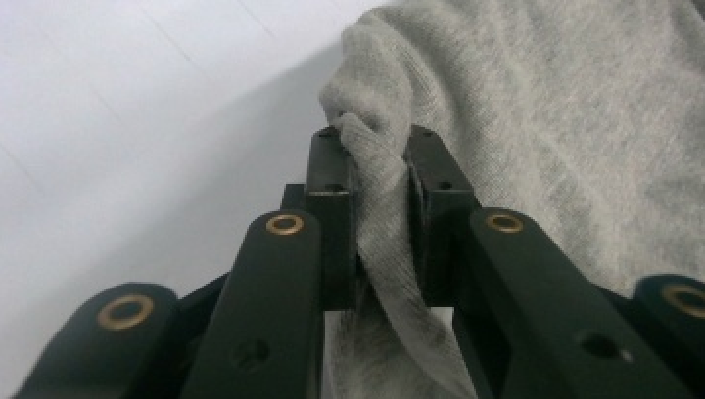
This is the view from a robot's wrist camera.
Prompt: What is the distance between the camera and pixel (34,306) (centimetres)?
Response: 11.2 centimetres

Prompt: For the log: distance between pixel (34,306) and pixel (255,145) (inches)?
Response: 3.0 inches

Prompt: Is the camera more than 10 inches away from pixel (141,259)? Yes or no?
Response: no

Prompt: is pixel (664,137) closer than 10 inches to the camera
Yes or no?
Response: yes

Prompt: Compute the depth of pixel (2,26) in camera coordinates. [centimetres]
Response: 12.9 centimetres

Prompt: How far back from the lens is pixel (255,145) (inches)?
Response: 5.6 inches

